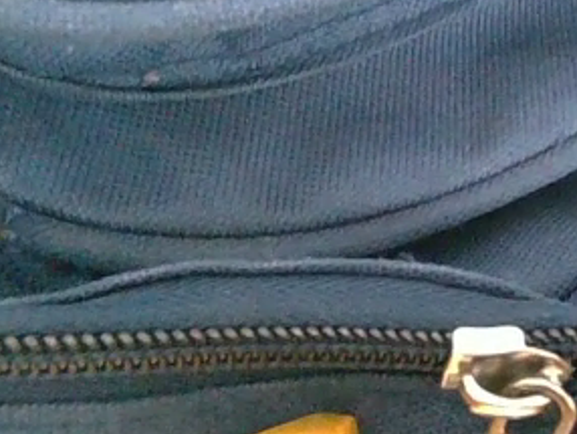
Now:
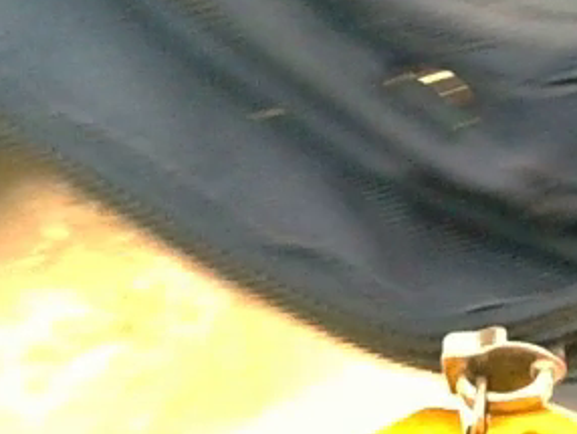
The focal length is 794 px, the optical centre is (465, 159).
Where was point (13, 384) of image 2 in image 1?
out of view
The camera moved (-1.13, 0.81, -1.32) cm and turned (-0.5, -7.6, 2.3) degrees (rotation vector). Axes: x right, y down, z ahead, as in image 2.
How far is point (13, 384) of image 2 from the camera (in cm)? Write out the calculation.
Same point in image 1: out of view, so can't triangulate
Depth by eye ~ 13.5 cm
